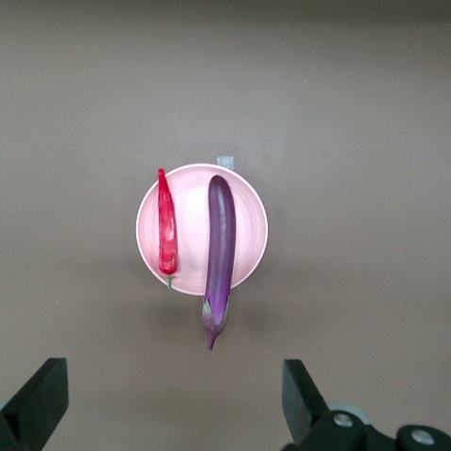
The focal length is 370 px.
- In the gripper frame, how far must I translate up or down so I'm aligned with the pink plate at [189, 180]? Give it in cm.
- up: 10.2cm
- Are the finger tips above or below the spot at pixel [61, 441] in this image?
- above
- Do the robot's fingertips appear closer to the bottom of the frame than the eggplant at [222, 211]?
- yes
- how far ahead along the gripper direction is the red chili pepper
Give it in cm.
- about 38.8cm
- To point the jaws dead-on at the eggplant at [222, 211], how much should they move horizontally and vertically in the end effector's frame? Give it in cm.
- right: 4.2cm; up: 5.6cm
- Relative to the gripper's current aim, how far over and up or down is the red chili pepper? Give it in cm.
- left: 3.6cm; up: 2.4cm
